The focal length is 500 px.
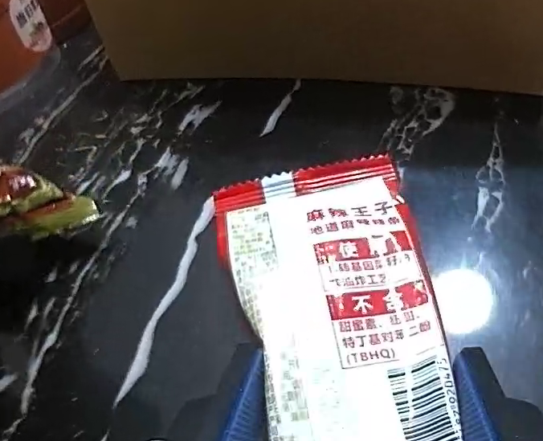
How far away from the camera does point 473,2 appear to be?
16.7cm

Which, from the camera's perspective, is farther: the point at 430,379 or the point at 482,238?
the point at 482,238

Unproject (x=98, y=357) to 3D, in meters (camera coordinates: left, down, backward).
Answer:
(0.062, 0.047, -0.162)

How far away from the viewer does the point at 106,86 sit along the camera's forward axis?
283mm

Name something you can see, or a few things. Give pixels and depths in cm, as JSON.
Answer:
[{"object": "red-white packet", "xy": [356, 369], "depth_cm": 11.5}]

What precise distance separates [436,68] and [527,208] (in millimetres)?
78

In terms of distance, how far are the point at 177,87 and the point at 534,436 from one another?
0.23 meters

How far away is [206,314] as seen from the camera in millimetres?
163

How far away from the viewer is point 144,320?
0.17 m

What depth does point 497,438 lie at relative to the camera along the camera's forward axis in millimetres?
77

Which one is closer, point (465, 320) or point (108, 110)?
point (465, 320)

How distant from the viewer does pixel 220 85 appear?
0.25 metres

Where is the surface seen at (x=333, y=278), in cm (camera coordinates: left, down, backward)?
(-1.7, 1.5, -13.1)

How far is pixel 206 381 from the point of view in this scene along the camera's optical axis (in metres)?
0.15

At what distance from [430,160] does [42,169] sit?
195 millimetres

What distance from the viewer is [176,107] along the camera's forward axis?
0.808 feet

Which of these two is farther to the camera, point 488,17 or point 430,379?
point 488,17

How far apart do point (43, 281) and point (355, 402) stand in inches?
5.65
